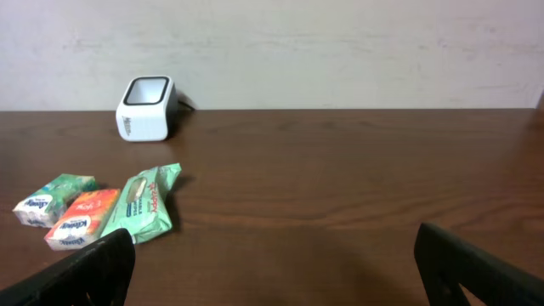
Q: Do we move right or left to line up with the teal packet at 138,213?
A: left
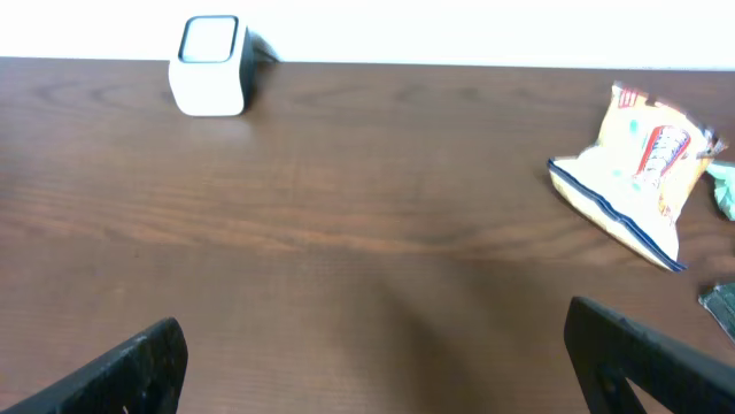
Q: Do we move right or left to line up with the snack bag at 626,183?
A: right
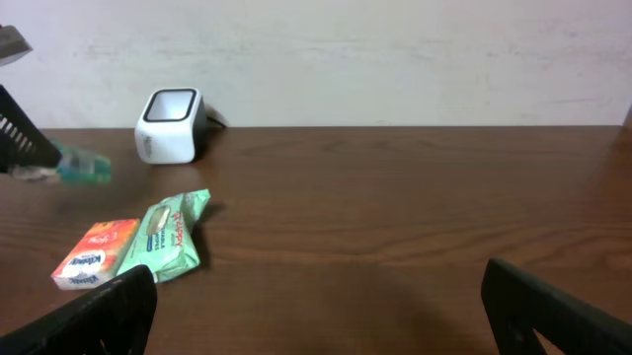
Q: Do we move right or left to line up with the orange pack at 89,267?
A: left
